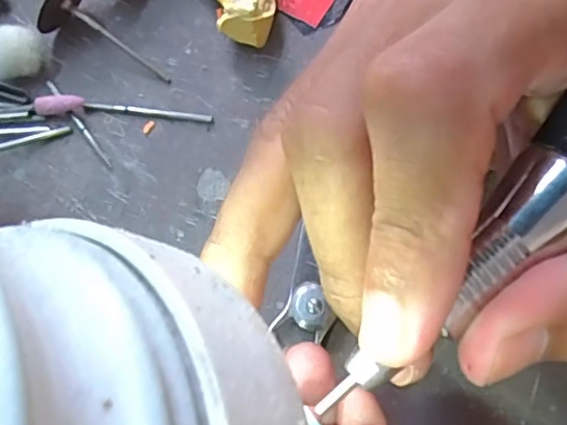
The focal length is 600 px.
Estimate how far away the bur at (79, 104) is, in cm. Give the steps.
Edges: (33, 107), (211, 116)
Physical span ≈ 6.1 cm
Apparent span = √((211 - 33)² + (116 - 107)²) = 178 px
Distance from the camera = focal length · physical span / apparent span = 600 · 6.1 / 178 = 20.6 cm
